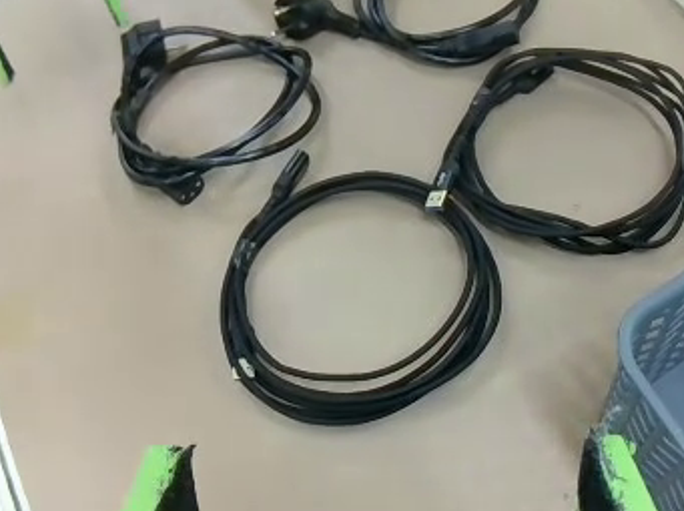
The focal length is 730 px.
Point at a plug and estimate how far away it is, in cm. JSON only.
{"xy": [301, 15], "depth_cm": 53.4}
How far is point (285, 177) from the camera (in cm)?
47.1
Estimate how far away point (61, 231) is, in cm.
48.3
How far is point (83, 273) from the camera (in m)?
0.463
